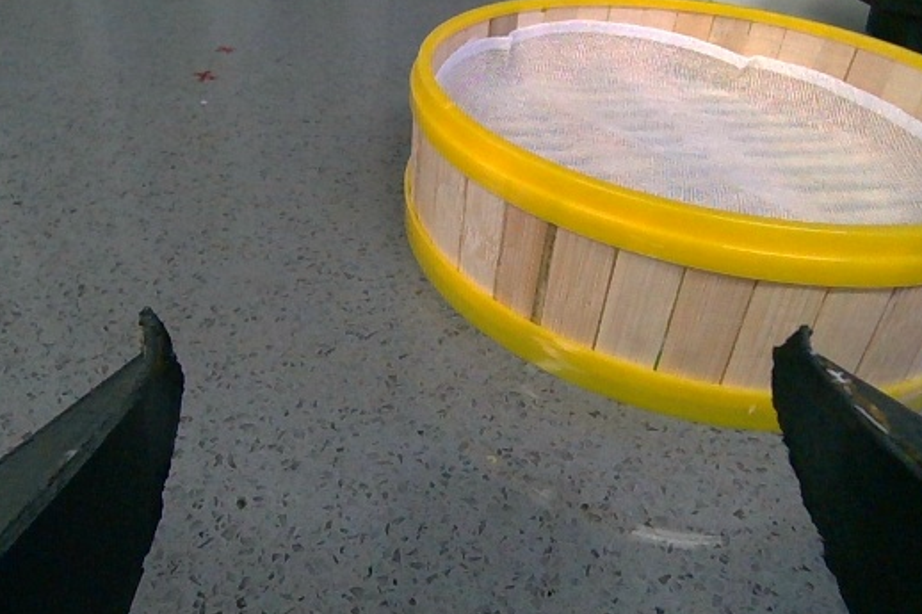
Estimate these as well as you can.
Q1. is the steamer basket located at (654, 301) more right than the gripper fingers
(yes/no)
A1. Yes

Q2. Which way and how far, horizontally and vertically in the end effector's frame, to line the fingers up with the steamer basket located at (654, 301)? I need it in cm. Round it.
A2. You'd move 6 cm right and 5 cm down.

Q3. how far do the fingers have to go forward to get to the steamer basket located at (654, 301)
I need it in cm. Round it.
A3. Around 8 cm forward.

